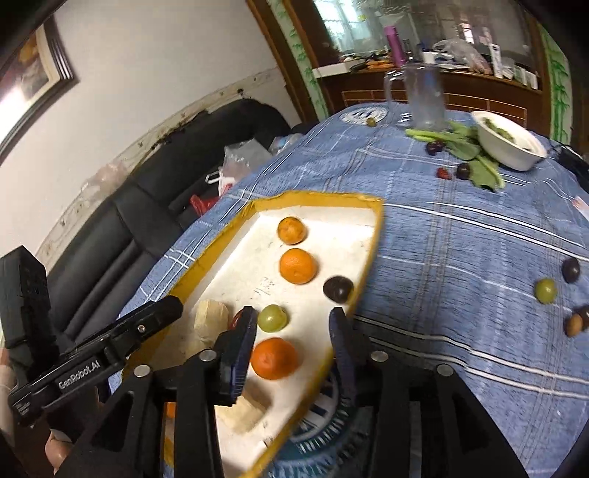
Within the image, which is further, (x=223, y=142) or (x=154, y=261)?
(x=223, y=142)

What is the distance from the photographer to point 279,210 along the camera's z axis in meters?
0.30

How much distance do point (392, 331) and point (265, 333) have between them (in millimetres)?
112

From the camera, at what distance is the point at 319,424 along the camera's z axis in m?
0.13

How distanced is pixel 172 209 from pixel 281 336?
35.69 inches

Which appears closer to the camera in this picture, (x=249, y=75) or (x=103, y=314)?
(x=103, y=314)

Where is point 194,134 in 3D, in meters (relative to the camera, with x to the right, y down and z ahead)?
(-0.478, -0.587, 0.933)

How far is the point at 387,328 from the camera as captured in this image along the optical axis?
0.16 metres

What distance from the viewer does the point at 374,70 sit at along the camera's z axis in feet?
2.43

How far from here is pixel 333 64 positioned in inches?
32.33

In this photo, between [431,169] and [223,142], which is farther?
[223,142]

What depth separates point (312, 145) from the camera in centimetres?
43.3

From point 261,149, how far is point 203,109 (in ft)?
2.13

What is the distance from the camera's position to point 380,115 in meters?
0.45

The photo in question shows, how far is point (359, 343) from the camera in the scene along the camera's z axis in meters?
0.09

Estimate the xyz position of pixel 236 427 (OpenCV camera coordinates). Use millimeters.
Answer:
(-38, 124, 122)

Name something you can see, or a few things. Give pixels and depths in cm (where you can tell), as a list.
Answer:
- blue checked cloth (460,257): 17.2 cm
- clear jug (423,99)
- green grape (546,291)
- brown fruit (574,325)
- white bowl (510,145)
- orange (274,359): 15.1 cm

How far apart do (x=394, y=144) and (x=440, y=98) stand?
140mm
